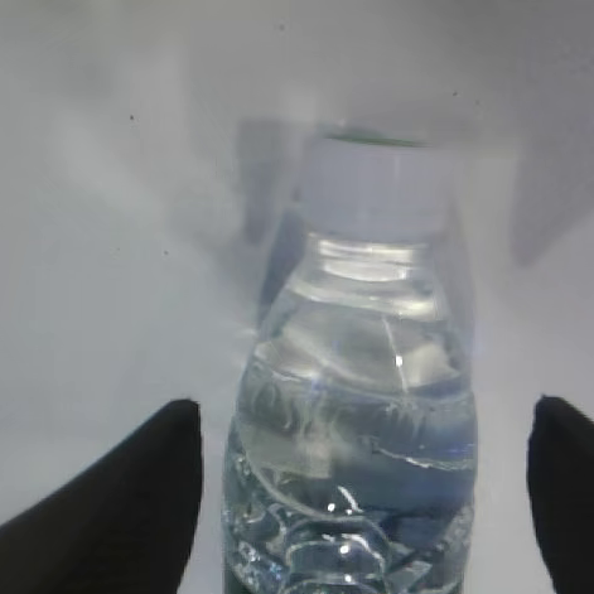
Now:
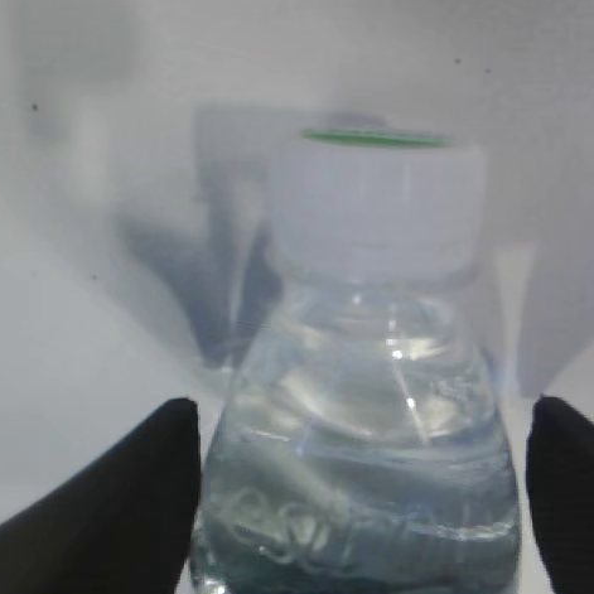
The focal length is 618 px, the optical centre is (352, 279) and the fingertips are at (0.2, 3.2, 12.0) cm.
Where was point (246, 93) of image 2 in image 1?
[281, 111]
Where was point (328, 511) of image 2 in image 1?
[332, 449]
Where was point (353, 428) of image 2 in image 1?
[352, 374]
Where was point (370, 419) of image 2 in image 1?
[365, 366]
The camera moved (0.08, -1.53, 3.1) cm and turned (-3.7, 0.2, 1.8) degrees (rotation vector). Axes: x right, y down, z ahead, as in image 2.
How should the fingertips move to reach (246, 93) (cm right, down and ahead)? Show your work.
Same point in image 1: (281, 111)
Lens distortion: small
With the camera's turn undone = (281, 111) rotated by (3.7, -0.2, -1.8) degrees = (271, 70)
Parallax in x = 271 - 246 = 25 px
Pixels from centre = 271 - 352 = -81 px
Depth = (focal length · move right - pixels from centre · move ahead) / parallax = (618 · 0.08 - (-81) · 3.1) / 25 = (49.44 - (-251.1)) / 25 = 300.54 / 25 = 12.0 cm
Right of the camera = (x - centre x) · depth / focal length = (246 - 352) · 12.0 / 618 = -2.1 cm
Down from the camera = (y - centre y) · depth / focal length = (93 - 279) · 12.0 / 618 = -3.6 cm
Offset = (right, down, depth) - fingertips = (-2.1, -3.6, 12.0) - (0.2, 3.2, 12.0) = (-2.3, -6.8, 0.0) cm
If I closed now, would that point be between the fingertips? no
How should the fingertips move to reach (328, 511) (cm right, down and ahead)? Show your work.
Same point in image 1: (332, 449)
Lens distortion: small
With the camera's turn undone = (332, 449) rotated by (3.7, -0.2, -1.8) degrees = (335, 407)
Parallax in y = 407 - 511 = -104 px
Pixels from centre = 407 - 279 = 128 px
Depth = (focal length · move down - pixels from centre · move ahead) / parallax = (618 · (-1.53) - 128 · 3.1) / (-104) = (-945.54 - 396.8) / (-104) = -1342.34 / (-104) = 12.9 cm
Right of the camera = (x - centre x) · depth / focal length = (328 - 352) · 12.9 / 618 = -0.5 cm
Down from the camera = (y - centre y) · depth / focal length = (511 - 279) · 12.9 / 618 = 4.8 cm
Offset = (right, down, depth) - fingertips = (-0.5, 4.8, 12.9) - (0.2, 3.2, 12.0) = (-0.7, 1.6, 0.9) cm
If I closed now, would that point be between the fingertips? no
